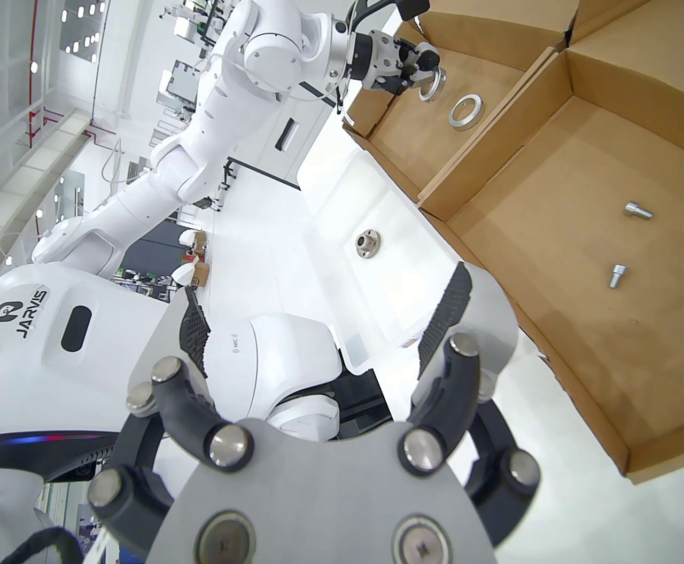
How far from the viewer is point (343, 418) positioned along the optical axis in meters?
0.53

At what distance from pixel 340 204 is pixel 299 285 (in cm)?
171.7

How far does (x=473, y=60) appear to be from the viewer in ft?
1.26

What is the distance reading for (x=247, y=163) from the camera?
98.8 centimetres

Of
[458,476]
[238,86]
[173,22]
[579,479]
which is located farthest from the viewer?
[173,22]

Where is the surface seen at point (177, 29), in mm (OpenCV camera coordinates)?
(-2962, -4738, 4706)

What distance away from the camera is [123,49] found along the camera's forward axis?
4.76 metres

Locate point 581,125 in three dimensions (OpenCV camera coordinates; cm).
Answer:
(28.0, -16.1, 25.6)

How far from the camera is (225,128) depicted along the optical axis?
0.39 metres

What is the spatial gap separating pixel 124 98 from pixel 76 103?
3.642ft

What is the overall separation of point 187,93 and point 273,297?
545.9 cm

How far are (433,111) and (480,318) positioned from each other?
479 mm

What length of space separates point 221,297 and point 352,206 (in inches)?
149.99

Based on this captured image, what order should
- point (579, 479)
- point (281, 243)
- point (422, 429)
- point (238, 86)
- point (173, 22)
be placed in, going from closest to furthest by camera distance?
point (422, 429) < point (579, 479) < point (238, 86) < point (281, 243) < point (173, 22)

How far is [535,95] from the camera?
10.22 inches

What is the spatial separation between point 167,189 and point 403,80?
16.83 inches

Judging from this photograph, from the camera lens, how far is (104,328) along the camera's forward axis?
35.0 centimetres

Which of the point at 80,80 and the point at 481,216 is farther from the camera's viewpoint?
the point at 80,80

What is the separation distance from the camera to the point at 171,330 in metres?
0.09

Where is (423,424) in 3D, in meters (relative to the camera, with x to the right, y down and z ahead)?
(0.023, 0.037, 0.060)

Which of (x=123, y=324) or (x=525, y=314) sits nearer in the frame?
(x=525, y=314)

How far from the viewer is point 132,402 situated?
0.241 ft

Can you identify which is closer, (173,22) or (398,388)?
(398,388)
